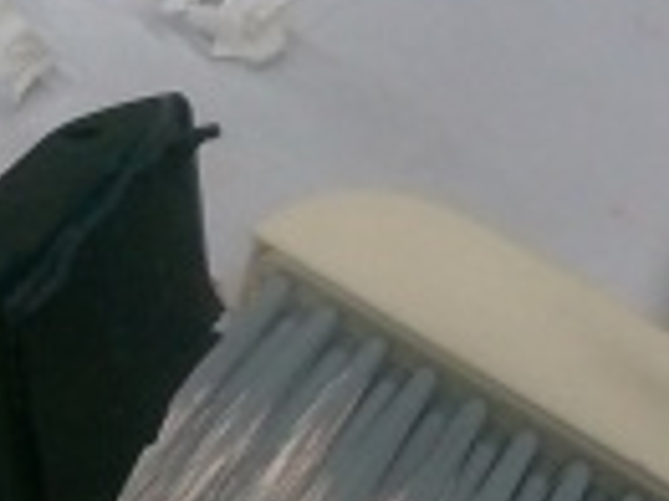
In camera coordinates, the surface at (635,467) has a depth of 180 mm.
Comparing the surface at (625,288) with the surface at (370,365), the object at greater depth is the surface at (625,288).
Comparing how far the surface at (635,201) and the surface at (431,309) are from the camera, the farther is the surface at (635,201).
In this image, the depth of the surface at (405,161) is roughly 243 mm.
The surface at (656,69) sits 289 mm from the camera.
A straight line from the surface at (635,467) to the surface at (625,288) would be 60 mm long.
